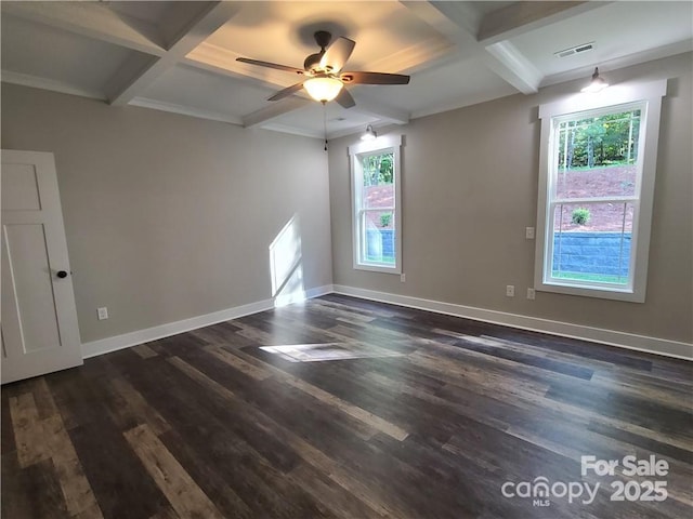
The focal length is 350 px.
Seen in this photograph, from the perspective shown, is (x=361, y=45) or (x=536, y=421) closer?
(x=536, y=421)

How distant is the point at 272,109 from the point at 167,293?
248 cm

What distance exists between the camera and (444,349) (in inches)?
135

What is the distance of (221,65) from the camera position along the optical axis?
282 cm

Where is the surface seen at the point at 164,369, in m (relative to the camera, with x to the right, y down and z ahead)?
(-1.66, 1.00, 3.16)

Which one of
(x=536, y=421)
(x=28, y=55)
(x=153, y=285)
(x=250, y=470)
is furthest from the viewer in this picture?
(x=153, y=285)

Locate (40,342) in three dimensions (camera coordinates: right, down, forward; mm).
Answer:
(-2727, 739, 3107)

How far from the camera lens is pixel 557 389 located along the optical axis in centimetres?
262

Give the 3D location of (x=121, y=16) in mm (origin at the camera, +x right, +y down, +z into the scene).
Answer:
(-1453, -1572, 2254)

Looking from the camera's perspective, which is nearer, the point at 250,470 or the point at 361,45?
the point at 250,470

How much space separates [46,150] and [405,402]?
151 inches

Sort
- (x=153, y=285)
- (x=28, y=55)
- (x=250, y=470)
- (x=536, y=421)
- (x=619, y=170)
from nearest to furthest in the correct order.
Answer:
1. (x=250, y=470)
2. (x=536, y=421)
3. (x=28, y=55)
4. (x=619, y=170)
5. (x=153, y=285)

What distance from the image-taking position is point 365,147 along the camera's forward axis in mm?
5230

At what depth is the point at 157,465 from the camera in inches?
75.9

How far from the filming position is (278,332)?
4.07m

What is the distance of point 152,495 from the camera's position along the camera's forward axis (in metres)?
1.72

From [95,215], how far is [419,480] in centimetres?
373

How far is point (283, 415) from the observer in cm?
239

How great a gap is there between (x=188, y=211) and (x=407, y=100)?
9.54 ft

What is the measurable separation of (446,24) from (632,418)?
9.21ft

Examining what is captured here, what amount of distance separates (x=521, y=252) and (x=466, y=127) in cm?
163

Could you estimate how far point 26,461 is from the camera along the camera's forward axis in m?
1.99
